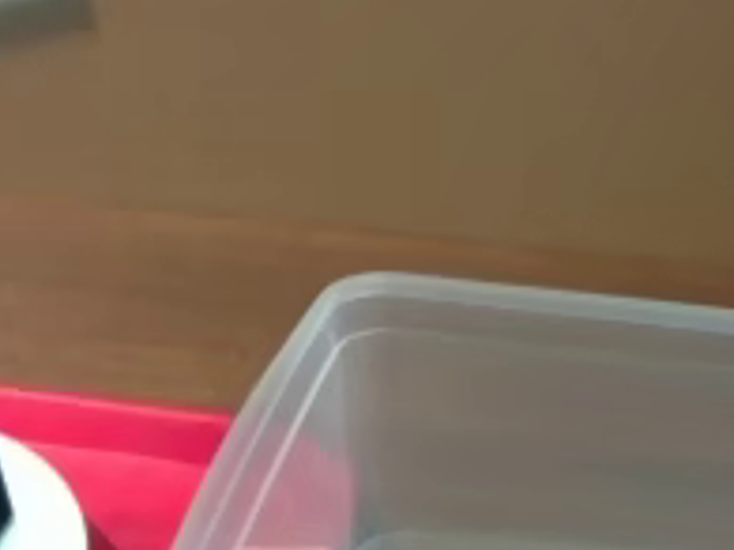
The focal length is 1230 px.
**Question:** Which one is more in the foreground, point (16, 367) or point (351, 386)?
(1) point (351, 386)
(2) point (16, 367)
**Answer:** (1)

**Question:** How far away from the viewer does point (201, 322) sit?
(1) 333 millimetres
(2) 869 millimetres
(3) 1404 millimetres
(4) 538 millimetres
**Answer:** (4)

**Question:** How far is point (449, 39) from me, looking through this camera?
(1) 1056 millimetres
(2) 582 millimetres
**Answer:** (2)

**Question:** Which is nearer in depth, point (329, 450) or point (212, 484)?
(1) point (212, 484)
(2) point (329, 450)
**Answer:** (1)

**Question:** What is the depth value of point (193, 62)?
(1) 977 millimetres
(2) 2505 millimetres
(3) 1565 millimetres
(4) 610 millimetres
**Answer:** (4)

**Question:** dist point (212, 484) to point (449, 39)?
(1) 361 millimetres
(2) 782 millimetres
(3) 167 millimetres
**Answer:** (1)

